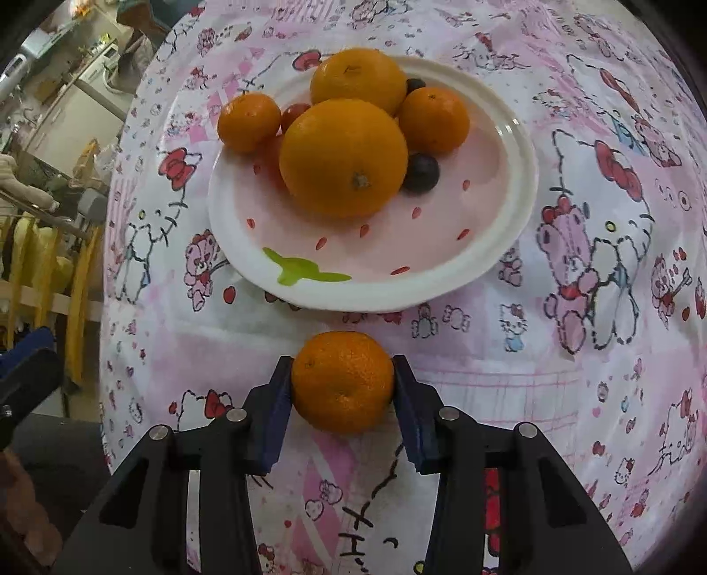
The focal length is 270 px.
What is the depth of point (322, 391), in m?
0.096
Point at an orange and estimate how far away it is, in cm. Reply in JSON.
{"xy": [342, 372], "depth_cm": 9.6}
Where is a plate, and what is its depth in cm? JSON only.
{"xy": [396, 258], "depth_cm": 13.3}
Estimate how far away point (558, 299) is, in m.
0.107
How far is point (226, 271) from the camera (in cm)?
15.5
